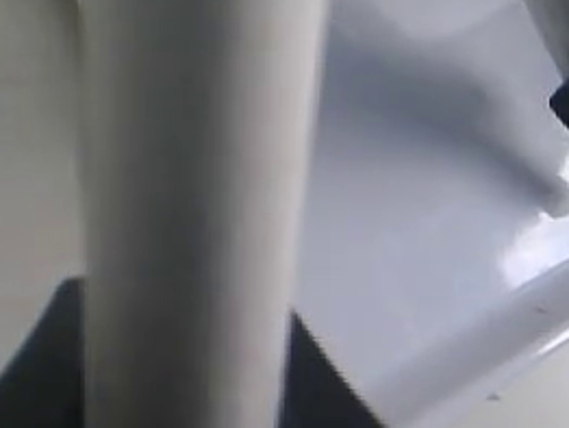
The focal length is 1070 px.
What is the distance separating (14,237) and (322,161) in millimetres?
104

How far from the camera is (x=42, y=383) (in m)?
0.092

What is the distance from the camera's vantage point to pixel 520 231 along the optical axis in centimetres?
37.9

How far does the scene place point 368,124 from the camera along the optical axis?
0.357m

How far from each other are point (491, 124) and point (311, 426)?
305mm

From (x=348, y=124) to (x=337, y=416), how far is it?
0.873 feet

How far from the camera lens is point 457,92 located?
14.83 inches

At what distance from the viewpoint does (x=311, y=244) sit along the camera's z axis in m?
0.339

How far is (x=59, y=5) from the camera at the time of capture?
311 mm

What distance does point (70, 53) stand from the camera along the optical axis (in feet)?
1.018

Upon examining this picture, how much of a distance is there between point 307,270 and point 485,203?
0.244 ft

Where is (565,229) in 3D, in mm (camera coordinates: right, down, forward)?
(96, 4, 389)

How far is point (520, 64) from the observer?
0.392 m

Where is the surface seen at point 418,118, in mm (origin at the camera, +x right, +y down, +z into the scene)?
(45, -32, 367)

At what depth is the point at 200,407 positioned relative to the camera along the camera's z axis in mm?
78

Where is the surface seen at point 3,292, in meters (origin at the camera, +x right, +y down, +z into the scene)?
(-0.076, 0.022, 0.290)
